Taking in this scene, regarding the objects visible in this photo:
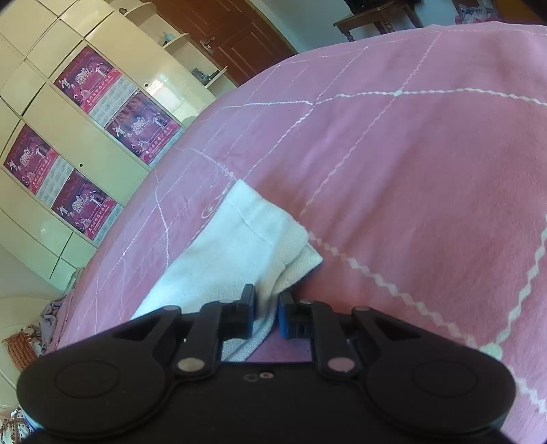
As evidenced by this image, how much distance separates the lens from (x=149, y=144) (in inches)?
66.10

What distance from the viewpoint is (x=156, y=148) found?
1.714 metres

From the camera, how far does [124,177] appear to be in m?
1.676

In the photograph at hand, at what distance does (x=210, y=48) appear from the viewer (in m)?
1.930

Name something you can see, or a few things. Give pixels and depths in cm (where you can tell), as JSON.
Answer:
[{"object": "wardrobe", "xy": [85, 143], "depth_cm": 144.3}, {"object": "leg hems", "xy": [274, 235]}]

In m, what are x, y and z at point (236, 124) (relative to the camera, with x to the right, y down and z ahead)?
(-0.063, -0.215, 0.473)

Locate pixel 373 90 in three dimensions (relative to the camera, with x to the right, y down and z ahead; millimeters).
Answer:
(105, -142, 211)

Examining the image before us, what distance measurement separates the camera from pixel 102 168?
1.569m

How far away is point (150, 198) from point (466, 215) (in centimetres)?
70.0

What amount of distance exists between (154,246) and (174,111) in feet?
5.438

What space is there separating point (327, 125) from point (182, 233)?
0.760ft

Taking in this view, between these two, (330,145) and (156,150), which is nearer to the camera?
(330,145)

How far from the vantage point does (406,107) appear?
16.8 centimetres

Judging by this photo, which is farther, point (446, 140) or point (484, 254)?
point (446, 140)

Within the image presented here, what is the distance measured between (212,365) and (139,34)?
2.195 metres

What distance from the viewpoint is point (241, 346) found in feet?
0.429

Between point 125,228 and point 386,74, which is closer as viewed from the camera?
point 386,74

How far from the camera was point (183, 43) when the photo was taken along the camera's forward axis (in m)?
1.733
